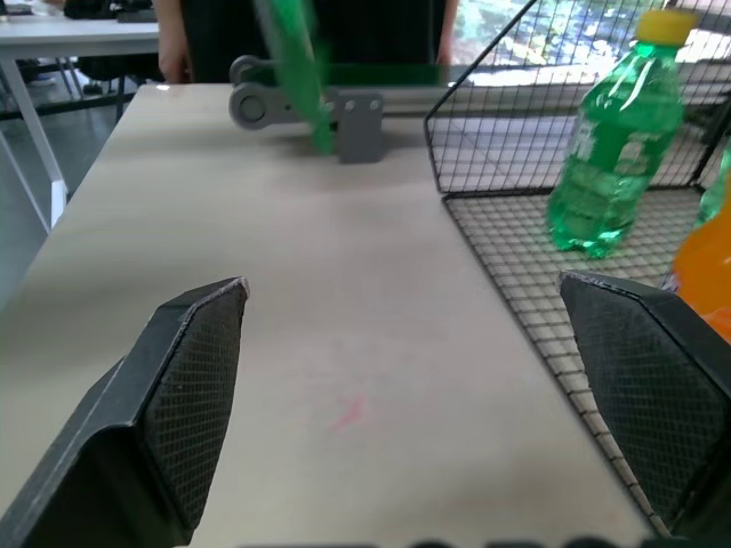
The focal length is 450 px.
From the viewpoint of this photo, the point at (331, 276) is 29.8cm away.
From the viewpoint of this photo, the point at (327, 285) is 29.1cm away.
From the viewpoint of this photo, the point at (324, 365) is 23.7cm away.
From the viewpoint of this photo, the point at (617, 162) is 28.8cm away.
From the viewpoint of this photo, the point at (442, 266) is 31.5cm away.
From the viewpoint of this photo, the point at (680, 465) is 6.5cm away.
